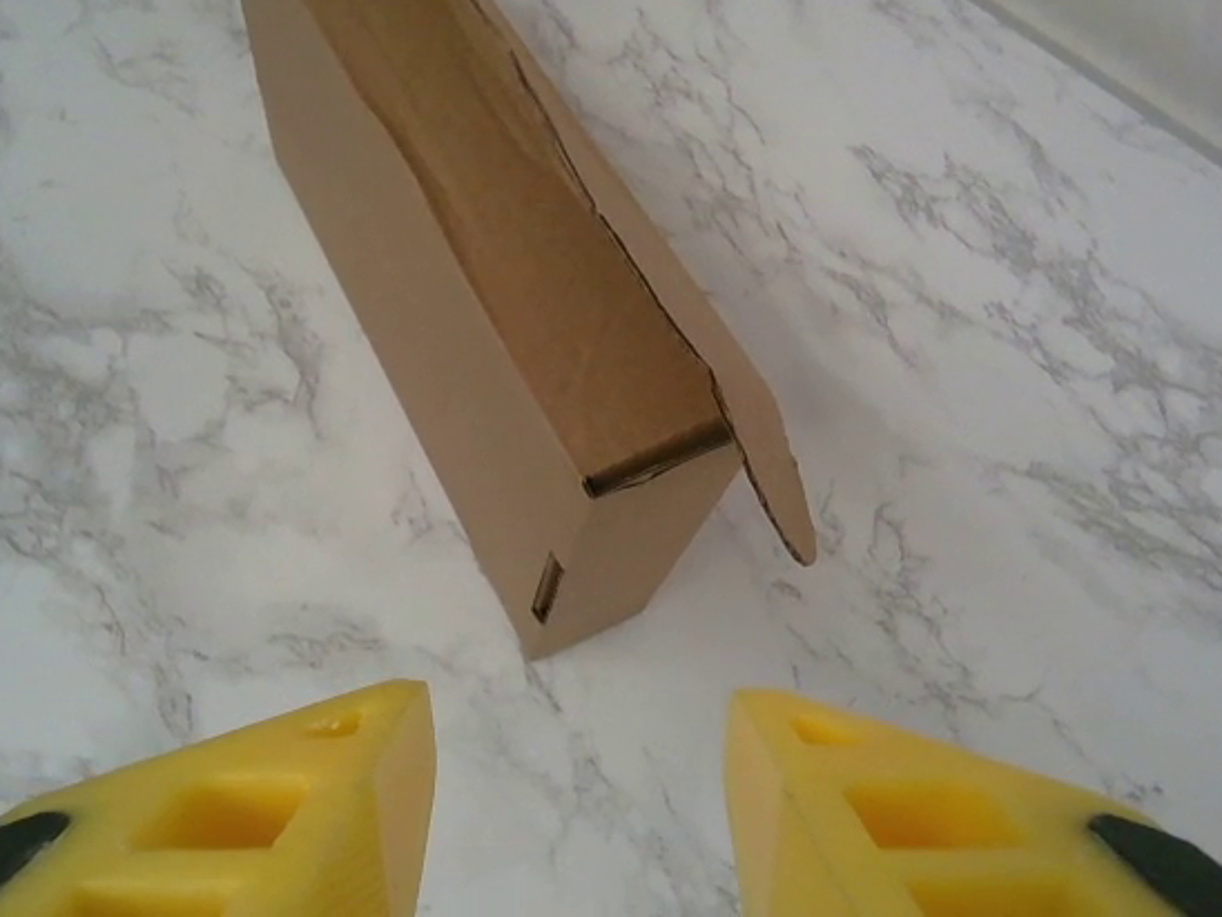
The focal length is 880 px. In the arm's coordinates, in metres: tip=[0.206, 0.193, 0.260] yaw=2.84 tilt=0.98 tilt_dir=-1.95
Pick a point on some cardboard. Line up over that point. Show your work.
Cardboard: pixel (585, 404)
Spot straight below the gripper: (502, 859)
Gap right in the image: about 0.009 m
Gap up in the image: about 0.088 m
Image right, in the arm's axes = (cos(yaw), sin(yaw)) = (cos(2.84), sin(2.84)) = (-0.955, 0.297)
Image up, in the arm's axes = (-sin(yaw), cos(yaw)) = (-0.297, -0.955)
Move = gap right * image right + gap up * image up = 0.009 * (-0.955, 0.297) + 0.088 * (-0.297, -0.955) = (-0.035, -0.081) m
New position = tip + move = (0.206, 0.193) + (-0.035, -0.081) = (0.171, 0.112) m
Distance to move = sqrt((-0.035)^2 + (-0.081)^2) = 0.088 m
Lined up already (within 0.02 m)? 0.088 >= 0.02, so no
